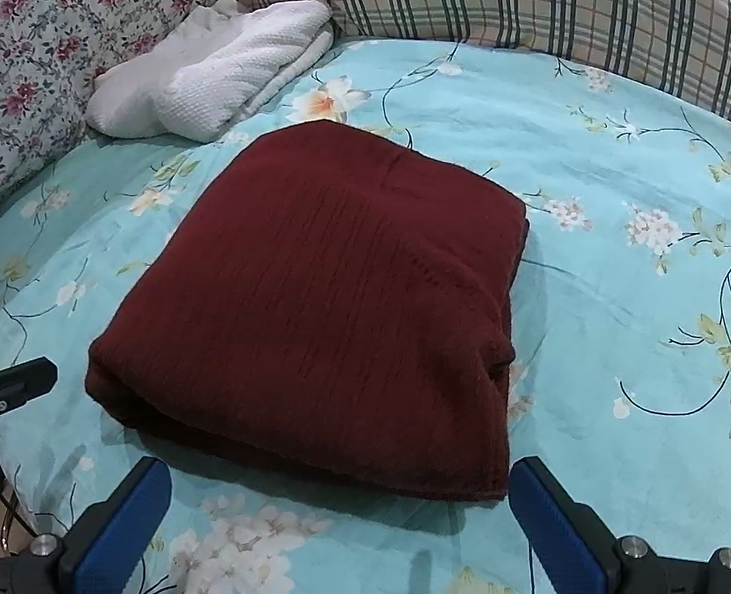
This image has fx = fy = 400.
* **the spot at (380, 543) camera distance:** 15.8 centimeters
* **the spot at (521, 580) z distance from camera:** 13.9 centimeters
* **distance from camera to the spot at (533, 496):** 9.1 centimeters
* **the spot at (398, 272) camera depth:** 19.8 centimeters
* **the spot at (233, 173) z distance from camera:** 27.7 centimeters
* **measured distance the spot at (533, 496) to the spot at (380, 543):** 9.7 centimeters
